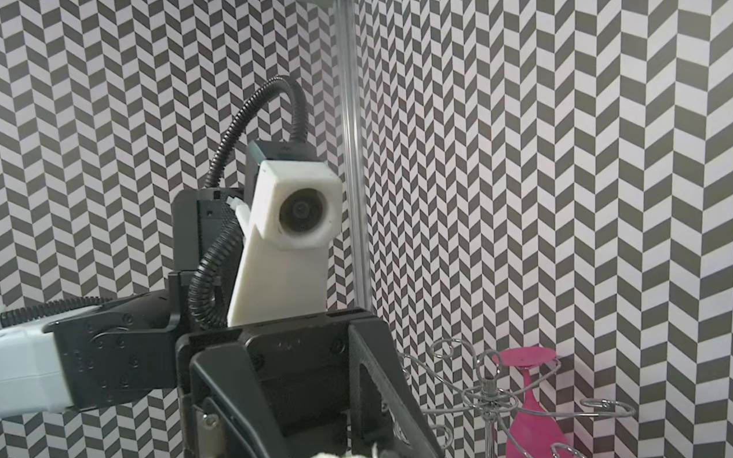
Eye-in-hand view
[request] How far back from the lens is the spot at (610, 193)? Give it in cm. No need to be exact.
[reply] 49 centimetres
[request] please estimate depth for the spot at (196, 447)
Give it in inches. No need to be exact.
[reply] 6 inches
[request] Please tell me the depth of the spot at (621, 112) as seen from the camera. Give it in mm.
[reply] 481 millimetres
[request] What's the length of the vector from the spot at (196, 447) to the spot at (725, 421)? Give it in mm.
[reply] 531 millimetres
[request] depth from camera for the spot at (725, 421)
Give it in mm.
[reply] 417 millimetres
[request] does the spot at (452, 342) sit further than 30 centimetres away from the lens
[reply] Yes
